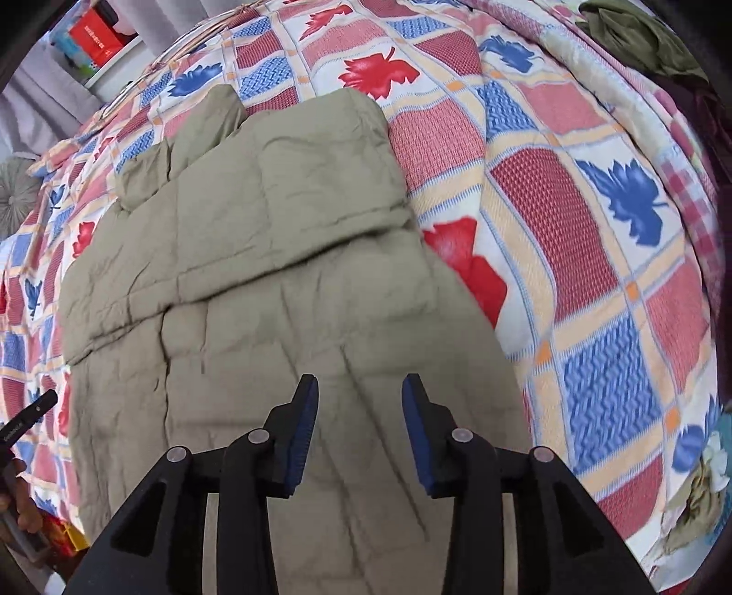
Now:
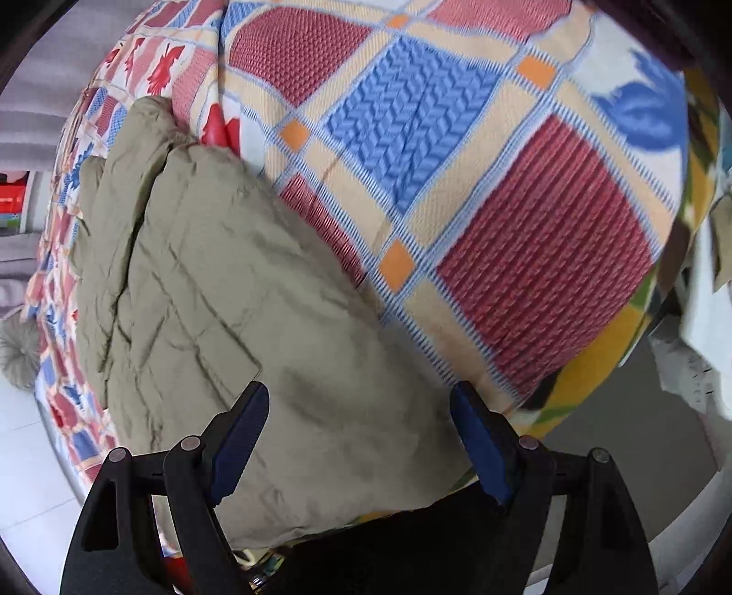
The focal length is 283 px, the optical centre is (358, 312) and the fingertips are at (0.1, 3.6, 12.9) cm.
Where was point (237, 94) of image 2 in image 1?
[503, 238]
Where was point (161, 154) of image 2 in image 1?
[393, 222]
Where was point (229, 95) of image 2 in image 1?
[490, 225]
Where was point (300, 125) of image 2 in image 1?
[547, 343]
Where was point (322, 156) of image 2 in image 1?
[551, 390]
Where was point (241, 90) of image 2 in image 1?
[512, 240]
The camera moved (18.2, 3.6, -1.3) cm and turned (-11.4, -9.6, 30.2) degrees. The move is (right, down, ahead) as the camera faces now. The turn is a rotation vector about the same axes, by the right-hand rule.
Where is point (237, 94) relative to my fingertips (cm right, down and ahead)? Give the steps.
In image 1: (503, 238)
Lens distortion: too large to triangulate
Depth by eye ≈ 15.9 cm
Right of the camera ≈ -9.7 cm
Down from the camera ≈ -17.5 cm
From the fingertips = (right, down, depth) − fingertips = (-9.7, -17.5, 15.9) − (0.1, 3.6, 12.9) = (-9.8, -21.1, 3.0) cm
Would the fingertips close on that exact spot? no
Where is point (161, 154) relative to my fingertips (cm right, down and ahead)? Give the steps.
In image 1: (393, 222)
Lens distortion: too large to triangulate
Depth by eye ≈ 17.4 cm
Right of the camera ≈ -17.4 cm
Down from the camera ≈ -14.0 cm
From the fingertips = (right, down, depth) − fingertips = (-17.4, -14.0, 17.4) − (0.1, 3.6, 12.9) = (-17.5, -17.6, 4.5) cm
Would the fingertips close on that exact spot? no
